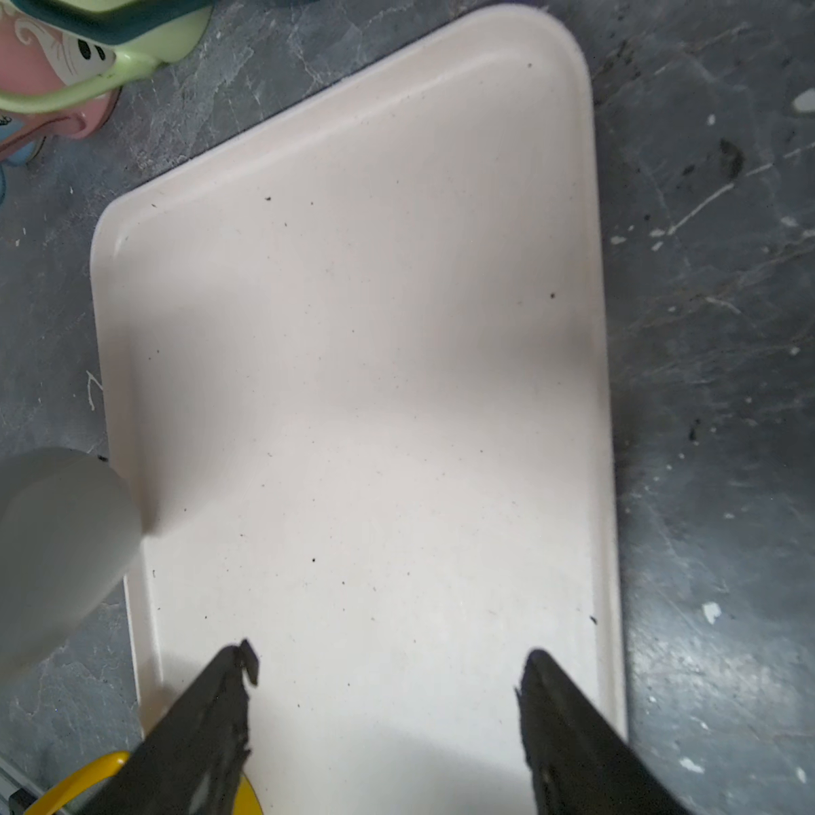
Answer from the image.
Suppose someone at the camera is told the handle located at (134,66) is leftward of the pink mug located at (7,46). Were they told the truth?
No.
Is it wrong to say that the pink mug located at (7,46) sits left of the handle located at (134,66) from the camera's point of view?
No.
